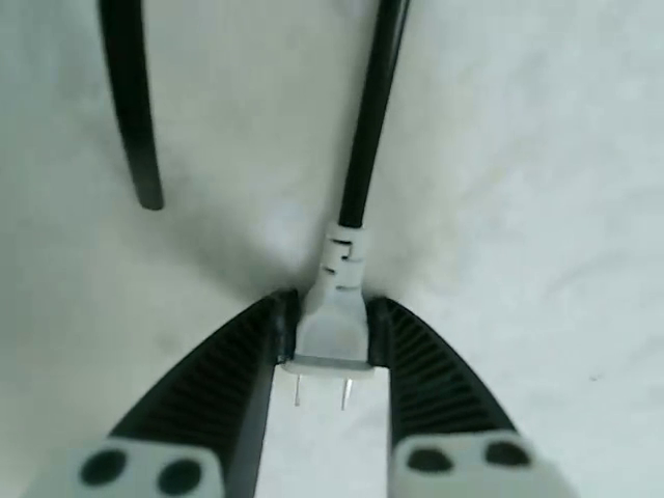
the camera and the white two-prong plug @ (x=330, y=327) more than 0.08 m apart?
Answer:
yes
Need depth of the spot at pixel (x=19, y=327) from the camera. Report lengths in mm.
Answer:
141 mm
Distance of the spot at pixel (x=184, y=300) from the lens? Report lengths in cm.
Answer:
13.6 cm
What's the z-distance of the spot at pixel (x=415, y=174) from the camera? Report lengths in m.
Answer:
0.115 m
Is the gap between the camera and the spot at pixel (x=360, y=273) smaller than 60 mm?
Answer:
no
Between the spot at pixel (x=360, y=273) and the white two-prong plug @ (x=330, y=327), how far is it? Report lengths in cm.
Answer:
1.7 cm
